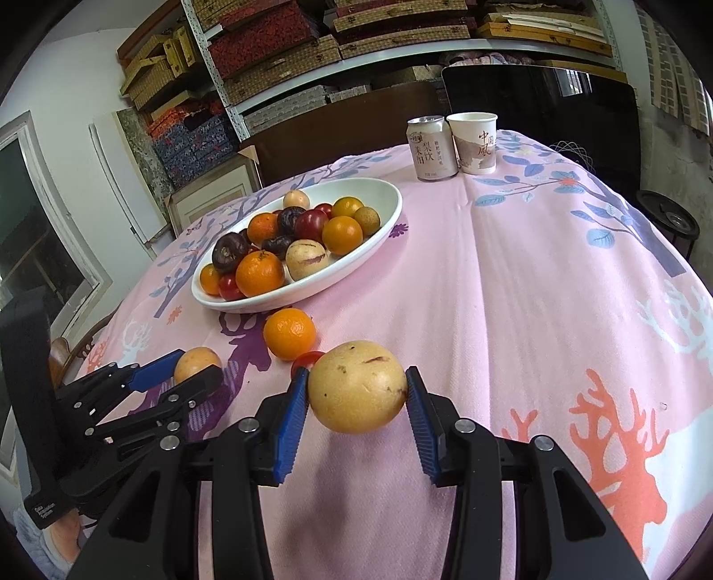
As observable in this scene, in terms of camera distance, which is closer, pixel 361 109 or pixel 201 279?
pixel 201 279

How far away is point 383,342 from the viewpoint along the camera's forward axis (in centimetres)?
18.4

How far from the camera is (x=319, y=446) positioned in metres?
0.143

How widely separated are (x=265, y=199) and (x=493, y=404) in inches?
21.43

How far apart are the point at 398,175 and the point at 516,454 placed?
0.425 meters

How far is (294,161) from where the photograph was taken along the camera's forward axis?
3.520ft

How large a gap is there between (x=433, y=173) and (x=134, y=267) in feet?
4.850

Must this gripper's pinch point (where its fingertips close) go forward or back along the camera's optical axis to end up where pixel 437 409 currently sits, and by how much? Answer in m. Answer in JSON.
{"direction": "back", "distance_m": 0.042}

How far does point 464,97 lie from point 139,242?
5.777ft

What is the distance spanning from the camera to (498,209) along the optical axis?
24.8 centimetres

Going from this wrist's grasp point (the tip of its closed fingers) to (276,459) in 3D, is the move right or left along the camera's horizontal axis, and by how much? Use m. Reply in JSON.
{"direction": "left", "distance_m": 0.024}

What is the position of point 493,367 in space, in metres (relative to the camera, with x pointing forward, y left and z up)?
(0.141, -0.077, -0.036)

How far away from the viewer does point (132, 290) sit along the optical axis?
44.1cm

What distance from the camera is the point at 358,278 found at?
0.797ft

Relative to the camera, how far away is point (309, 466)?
0.441 feet

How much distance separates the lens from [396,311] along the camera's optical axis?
0.201m

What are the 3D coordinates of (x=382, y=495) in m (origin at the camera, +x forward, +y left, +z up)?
(0.111, -0.012, -0.094)

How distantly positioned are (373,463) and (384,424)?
38 mm

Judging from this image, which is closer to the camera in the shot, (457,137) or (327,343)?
(327,343)

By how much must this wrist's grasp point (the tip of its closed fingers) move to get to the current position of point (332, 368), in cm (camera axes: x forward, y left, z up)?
(-2.2, 1.2, 1.1)

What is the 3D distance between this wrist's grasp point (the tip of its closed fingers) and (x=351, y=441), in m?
0.041

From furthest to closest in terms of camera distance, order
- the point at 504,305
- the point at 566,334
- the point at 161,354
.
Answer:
the point at 161,354 > the point at 504,305 > the point at 566,334

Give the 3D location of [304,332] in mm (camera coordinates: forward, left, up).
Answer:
(184, 37, -19)

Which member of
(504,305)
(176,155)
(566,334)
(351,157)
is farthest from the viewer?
(176,155)

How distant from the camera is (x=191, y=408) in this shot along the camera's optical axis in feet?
0.458

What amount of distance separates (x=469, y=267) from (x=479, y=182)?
0.177 meters

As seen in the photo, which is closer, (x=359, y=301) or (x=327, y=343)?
(x=327, y=343)
